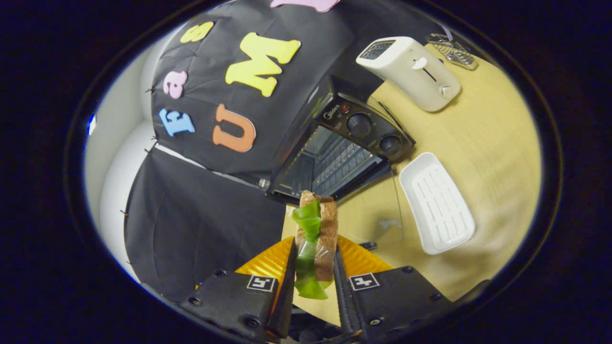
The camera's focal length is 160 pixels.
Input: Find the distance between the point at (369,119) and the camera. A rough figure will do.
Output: 18 centimeters.
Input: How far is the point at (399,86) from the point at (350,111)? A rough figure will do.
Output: 12 centimeters.
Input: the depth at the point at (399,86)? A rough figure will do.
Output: 18 centimeters.
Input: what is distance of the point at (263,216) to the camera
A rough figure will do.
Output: 110 centimeters.
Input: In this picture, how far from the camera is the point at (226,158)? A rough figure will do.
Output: 87 centimeters.
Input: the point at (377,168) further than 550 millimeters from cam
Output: No.
